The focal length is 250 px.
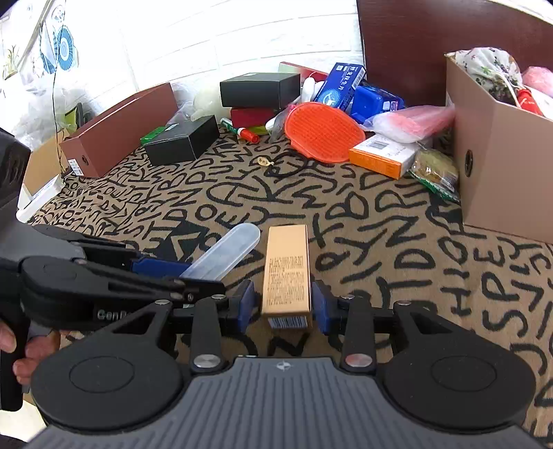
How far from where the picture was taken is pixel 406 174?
0.873ft

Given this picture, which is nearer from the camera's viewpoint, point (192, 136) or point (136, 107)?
point (192, 136)

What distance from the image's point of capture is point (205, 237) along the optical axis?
0.821 ft

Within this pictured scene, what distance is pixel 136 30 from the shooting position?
0.486 m

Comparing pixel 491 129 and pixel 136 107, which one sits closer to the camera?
pixel 491 129

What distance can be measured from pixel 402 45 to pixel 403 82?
0.071 m

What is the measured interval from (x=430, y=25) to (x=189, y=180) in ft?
1.544

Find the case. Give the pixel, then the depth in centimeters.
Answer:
(225, 252), 21.3 centimeters

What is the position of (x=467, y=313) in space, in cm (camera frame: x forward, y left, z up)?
(13.9, -12.9, -6.3)

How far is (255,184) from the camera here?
0.306m

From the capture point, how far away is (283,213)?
10.13 inches

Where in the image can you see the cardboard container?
(501, 155)

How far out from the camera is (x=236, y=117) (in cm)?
39.0

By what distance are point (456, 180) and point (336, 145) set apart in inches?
5.99

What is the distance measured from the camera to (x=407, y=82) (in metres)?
0.375

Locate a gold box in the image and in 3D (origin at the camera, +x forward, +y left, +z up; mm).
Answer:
[287,269], at (143, -2, -26)

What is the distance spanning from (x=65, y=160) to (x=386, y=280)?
0.875 metres

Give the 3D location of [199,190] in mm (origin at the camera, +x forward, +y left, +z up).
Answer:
(317, 108, 42)

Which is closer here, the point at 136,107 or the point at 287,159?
the point at 287,159

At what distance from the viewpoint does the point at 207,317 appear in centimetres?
7.9
